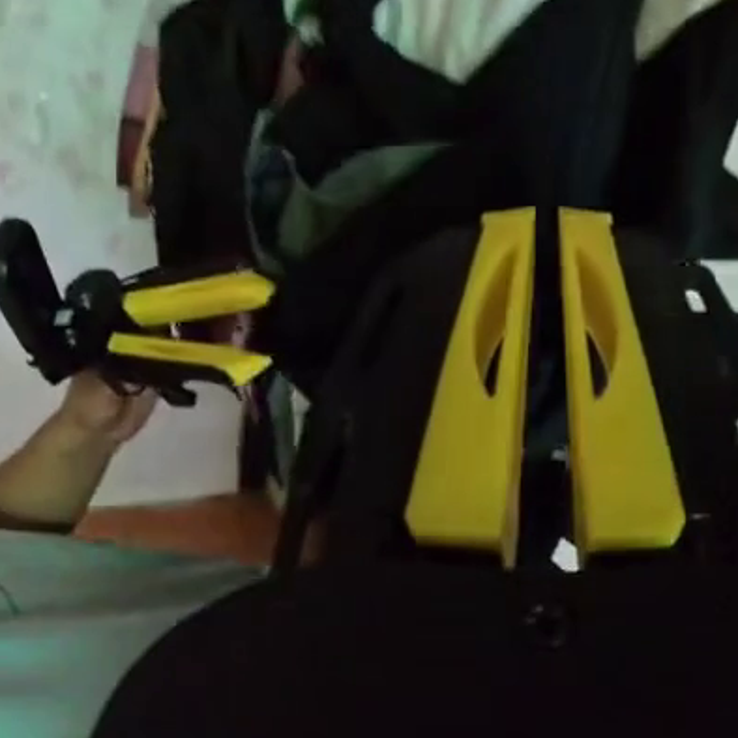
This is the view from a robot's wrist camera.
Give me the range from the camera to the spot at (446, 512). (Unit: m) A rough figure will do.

0.07 m.

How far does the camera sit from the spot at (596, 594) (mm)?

52 mm.

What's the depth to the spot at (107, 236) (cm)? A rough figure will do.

183 cm.

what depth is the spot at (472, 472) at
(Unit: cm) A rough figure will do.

7 cm.

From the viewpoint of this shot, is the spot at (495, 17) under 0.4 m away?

Yep.

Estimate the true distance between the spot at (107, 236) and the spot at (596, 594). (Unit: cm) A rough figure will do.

208 cm.

